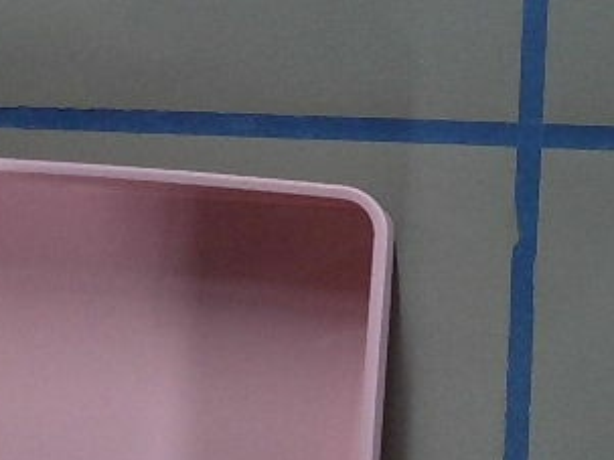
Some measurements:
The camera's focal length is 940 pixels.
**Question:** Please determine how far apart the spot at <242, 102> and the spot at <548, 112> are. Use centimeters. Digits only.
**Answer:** 13.1

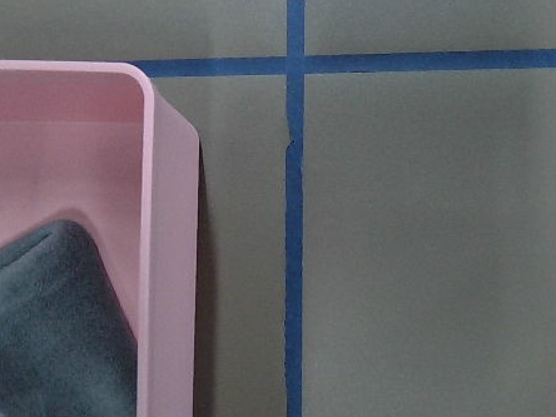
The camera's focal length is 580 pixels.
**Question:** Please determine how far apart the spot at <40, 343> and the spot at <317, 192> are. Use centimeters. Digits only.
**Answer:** 17.2

